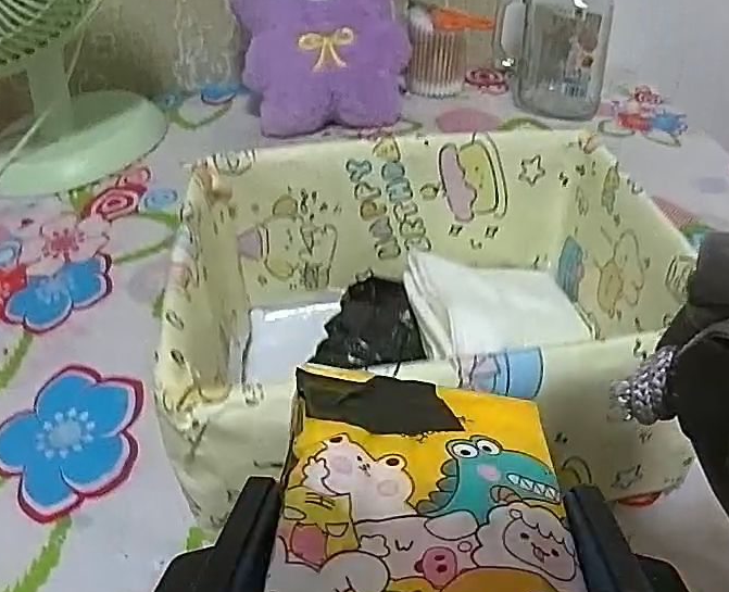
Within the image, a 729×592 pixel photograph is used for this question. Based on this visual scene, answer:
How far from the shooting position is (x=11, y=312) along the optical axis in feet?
1.235

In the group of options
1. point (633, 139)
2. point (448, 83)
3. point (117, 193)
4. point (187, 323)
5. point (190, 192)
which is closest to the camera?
point (187, 323)

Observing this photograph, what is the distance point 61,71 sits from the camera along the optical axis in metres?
0.497

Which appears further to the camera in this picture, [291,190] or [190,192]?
[291,190]

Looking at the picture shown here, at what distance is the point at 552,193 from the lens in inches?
12.95

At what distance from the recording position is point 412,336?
0.945ft

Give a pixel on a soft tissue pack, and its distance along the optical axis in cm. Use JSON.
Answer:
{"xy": [432, 563], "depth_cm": 9.0}

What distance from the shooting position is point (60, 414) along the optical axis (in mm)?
311

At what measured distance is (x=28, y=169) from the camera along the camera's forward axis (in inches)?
19.15

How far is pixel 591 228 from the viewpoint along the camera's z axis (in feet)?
1.009

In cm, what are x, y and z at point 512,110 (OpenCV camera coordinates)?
(13.1, -16.8, 57.6)

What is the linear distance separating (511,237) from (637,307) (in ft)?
0.293

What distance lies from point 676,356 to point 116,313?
0.329 m

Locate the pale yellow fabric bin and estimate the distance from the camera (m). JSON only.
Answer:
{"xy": [215, 432], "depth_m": 0.183}

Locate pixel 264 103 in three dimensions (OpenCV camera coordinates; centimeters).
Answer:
(-8.4, -15.8, 53.2)

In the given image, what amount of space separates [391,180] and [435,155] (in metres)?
0.024

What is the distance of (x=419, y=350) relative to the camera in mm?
286

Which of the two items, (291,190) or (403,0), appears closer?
(291,190)

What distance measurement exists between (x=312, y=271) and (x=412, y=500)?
0.242 meters
